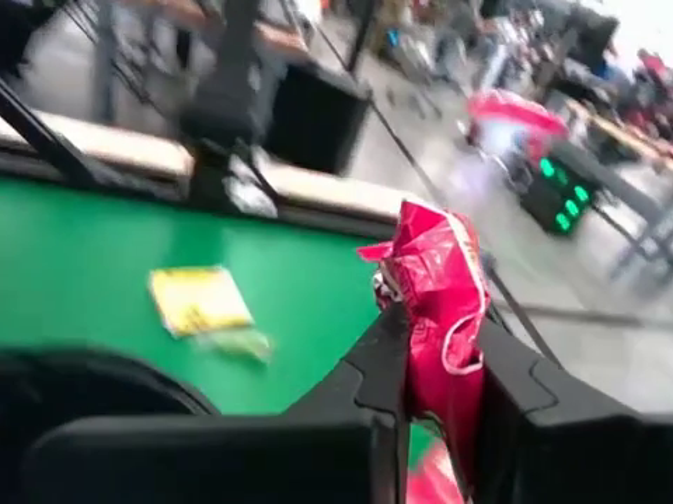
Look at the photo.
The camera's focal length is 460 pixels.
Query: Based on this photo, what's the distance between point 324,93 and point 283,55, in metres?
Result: About 0.807 metres apart.
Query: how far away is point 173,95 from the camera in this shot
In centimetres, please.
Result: Roughly 274.4 centimetres from the viewpoint.
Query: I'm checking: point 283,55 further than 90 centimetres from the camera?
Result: Yes.
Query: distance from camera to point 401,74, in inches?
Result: Maybe 206.1 inches.
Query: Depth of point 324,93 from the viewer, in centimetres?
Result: Around 250.8 centimetres.
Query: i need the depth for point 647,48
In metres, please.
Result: About 3.666 metres from the camera.
